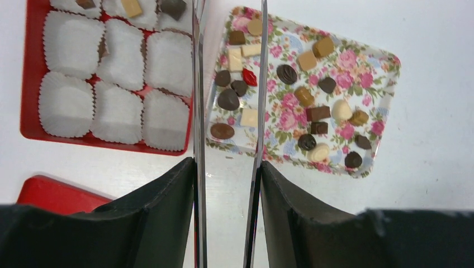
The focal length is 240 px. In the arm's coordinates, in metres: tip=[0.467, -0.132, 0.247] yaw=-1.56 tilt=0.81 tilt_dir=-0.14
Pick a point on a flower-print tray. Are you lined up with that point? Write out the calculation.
Flower-print tray: at (363, 67)
Where the gripper would land if lowered vertically: (210, 135)
Gap right in the image ≈ 0.252 m
Gap up in the image ≈ 0.111 m
Image right, in the arm's axes = (cos(yaw), sin(yaw)) = (cos(-1.56), sin(-1.56)) = (0.011, -1.000)
Image up, in the arm's axes = (-sin(yaw), cos(yaw)) = (1.000, 0.011)
Move = gap right × image right + gap up × image up = 0.252 × (0.011, -1.000) + 0.111 × (1.000, 0.011) = (0.114, -0.251) m
Goal = tip + move = (0.467, -0.132) + (0.114, -0.251) = (0.581, -0.383) m
Length of the move = √(0.114² + (-0.251)²) = 0.276 m
Lined up (within 0.02 m)? 0.276 ≥ 0.02, so no
